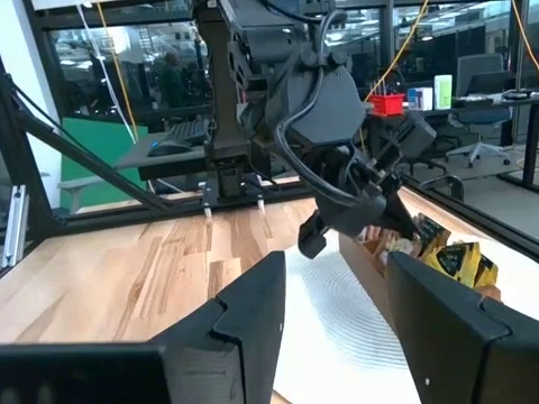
What is the lateral distance, with direction, from the gripper tips to the box at (x=435, y=253)? A rough figure will do.
=> 12 cm right
how far ahead along the gripper direction is the box at (x=435, y=253)
A rough figure will do.
=> about 23 cm
